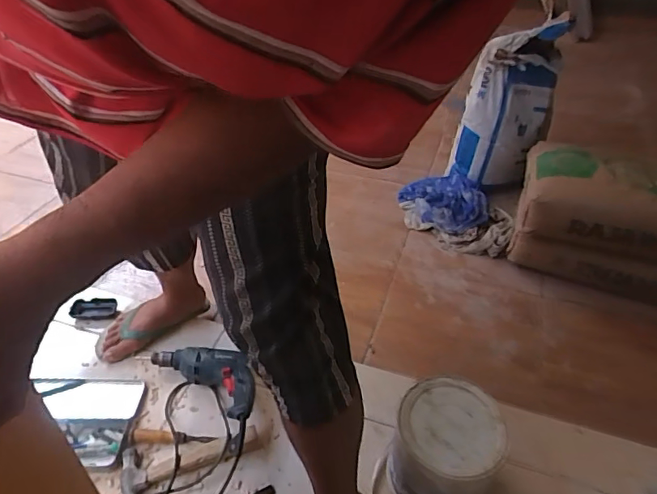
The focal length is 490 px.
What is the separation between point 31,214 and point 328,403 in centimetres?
146.8

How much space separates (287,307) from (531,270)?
116.4 centimetres

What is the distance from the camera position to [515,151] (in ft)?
5.117

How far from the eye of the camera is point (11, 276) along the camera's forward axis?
1.012 feet

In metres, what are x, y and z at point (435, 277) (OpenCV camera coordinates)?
(0.301, 0.083, 1.378)

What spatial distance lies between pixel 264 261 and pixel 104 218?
0.206 m

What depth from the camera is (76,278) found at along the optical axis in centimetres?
33.6

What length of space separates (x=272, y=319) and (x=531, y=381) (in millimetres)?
804

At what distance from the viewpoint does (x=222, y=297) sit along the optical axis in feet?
1.779

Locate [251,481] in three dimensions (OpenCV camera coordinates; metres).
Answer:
(-0.141, 0.428, 0.911)

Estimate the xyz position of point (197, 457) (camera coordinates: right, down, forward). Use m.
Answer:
(-0.245, 0.392, 0.927)

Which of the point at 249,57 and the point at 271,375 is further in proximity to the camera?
the point at 271,375

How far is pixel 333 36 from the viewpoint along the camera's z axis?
22.0cm

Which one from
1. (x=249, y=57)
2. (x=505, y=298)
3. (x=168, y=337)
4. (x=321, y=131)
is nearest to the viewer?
(x=249, y=57)

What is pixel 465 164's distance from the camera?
63.58 inches

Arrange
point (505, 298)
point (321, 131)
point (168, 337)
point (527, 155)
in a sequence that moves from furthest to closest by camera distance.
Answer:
point (527, 155), point (505, 298), point (168, 337), point (321, 131)

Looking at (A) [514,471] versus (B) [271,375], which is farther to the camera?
(A) [514,471]

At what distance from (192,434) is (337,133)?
2.727ft

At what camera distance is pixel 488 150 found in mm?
1579

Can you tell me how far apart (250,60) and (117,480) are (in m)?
0.924

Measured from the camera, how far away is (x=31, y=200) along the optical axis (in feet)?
5.488

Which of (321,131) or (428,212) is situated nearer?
(321,131)

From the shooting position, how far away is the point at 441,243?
4.825 feet
